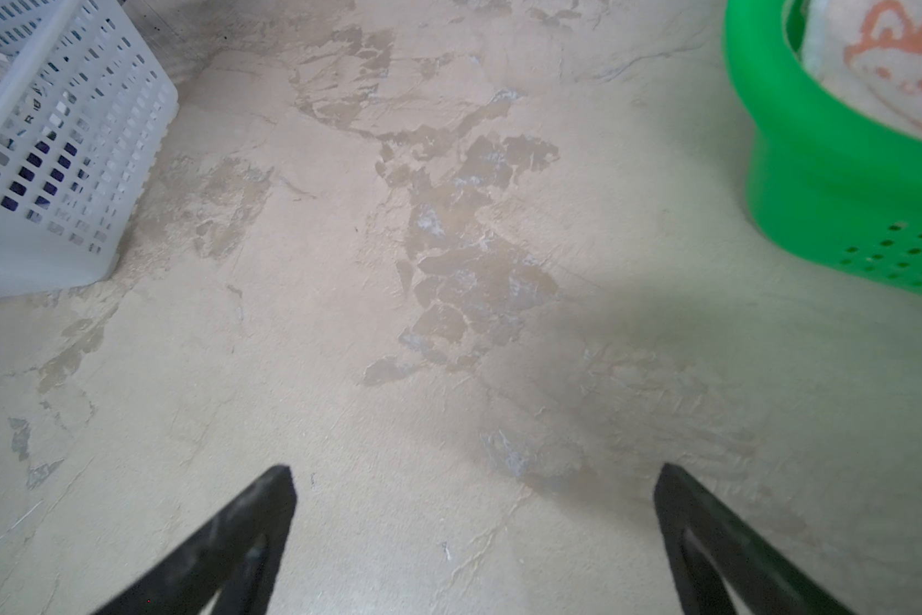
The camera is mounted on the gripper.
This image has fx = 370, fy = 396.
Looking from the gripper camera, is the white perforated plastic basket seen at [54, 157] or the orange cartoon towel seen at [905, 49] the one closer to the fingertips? the orange cartoon towel
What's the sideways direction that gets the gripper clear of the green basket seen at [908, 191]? left
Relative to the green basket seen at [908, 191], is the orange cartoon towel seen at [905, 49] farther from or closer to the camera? farther
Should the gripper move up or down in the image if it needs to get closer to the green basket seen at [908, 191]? up
